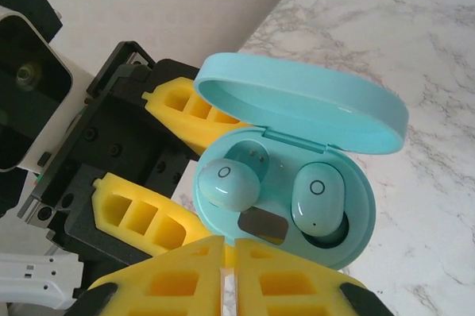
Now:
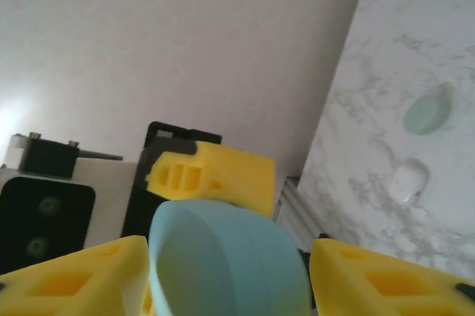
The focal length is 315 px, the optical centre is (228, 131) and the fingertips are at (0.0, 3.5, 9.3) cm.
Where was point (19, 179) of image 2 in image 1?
[18, 21]
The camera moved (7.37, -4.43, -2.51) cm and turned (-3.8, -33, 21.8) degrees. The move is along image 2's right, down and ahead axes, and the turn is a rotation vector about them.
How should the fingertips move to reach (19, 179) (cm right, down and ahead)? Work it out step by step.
Match in image 1: (18, 21)
Lens distortion: small
With the camera's turn undone = (18, 21) rotated by (3.8, 33, -21.8) degrees = (196, 61)
Disparity in x = 196 - 19 = 177 px
Pixels from centre = 196 - 228 = -32 px
Depth = (focal length * move right - pixels from centre * move ahead) / disparity = (315 * 7.37 - (-32) * (-2.51)) / 177 = (2321.55 - 80.32) / 177 = 2241.23 / 177 = 12.7 cm
Right of the camera = (x - centre x) * depth / focal length = (19 - 228) * 12.7 / 315 = -8.4 cm
Down from the camera = (y - centre y) * depth / focal length = (179 - 131) * 12.7 / 315 = 1.9 cm
Offset = (right, down, depth) - fingertips = (-8.4, 1.9, 12.7) - (0.0, 3.5, 9.3) = (-8.4, -1.6, 3.4) cm
Between the fingers? no
